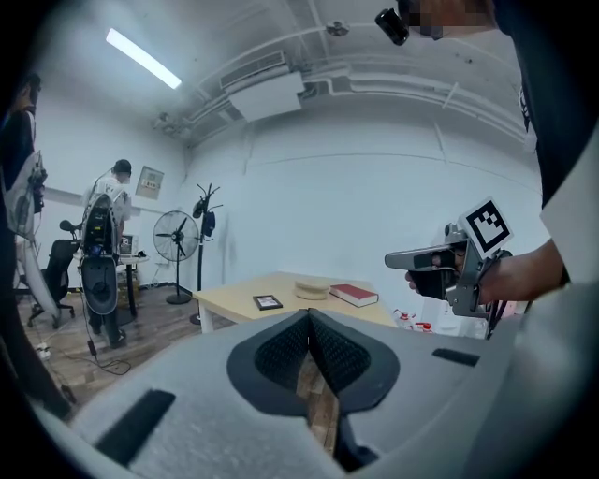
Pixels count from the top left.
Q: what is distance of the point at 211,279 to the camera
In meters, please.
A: About 1.894 meters
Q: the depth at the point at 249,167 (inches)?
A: About 71.7 inches
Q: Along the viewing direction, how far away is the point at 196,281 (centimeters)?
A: About 202.3 centimeters
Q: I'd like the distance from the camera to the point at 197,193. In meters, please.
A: About 2.150 meters
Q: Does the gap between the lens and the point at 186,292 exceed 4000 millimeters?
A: No
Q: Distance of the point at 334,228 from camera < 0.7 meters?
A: No
